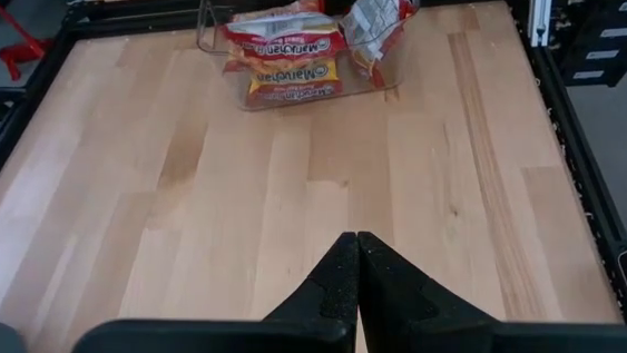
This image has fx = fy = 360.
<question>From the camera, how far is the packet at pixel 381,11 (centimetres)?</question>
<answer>41.7 centimetres</answer>
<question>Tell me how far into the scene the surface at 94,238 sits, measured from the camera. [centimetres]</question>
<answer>42.2 centimetres</answer>
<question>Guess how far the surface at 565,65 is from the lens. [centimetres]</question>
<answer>61.2 centimetres</answer>
